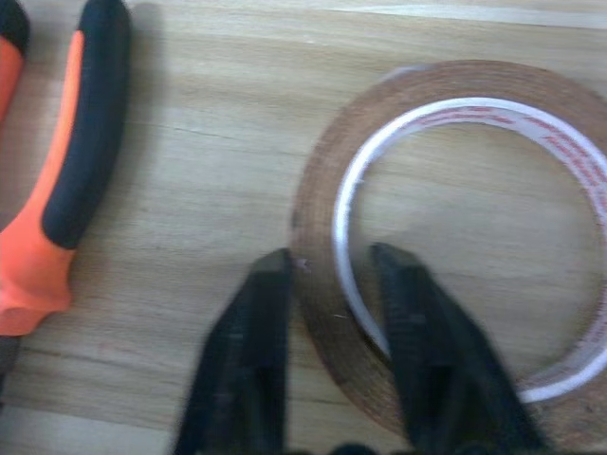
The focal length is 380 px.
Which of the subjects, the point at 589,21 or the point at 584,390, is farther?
the point at 589,21

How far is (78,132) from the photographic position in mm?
102

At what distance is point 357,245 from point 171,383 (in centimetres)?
6.6

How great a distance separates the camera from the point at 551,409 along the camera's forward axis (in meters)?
0.091

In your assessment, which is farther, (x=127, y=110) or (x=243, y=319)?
(x=127, y=110)

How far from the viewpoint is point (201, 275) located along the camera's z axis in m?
0.111

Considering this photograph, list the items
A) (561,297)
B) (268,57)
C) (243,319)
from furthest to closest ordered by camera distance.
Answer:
(268,57) → (561,297) → (243,319)

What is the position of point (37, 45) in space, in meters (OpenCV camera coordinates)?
(-0.091, -0.064, 0.130)

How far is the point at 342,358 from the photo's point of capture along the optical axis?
0.321 ft

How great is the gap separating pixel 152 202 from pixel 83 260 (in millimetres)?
26

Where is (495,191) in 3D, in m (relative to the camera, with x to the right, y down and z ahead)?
(0.059, -0.011, 0.112)

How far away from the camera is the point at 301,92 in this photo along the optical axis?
0.400 feet

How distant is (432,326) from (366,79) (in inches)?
3.28

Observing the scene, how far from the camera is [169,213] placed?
115 millimetres

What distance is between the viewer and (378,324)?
9.8 centimetres

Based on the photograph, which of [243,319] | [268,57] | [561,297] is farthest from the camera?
[268,57]

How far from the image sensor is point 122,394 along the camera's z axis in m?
0.105

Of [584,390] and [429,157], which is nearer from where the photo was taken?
[584,390]

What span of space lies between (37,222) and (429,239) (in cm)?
10.8

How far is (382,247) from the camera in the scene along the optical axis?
3.67 inches

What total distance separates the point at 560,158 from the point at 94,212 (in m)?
0.139

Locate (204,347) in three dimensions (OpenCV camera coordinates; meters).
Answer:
(-0.018, 0.022, 0.070)
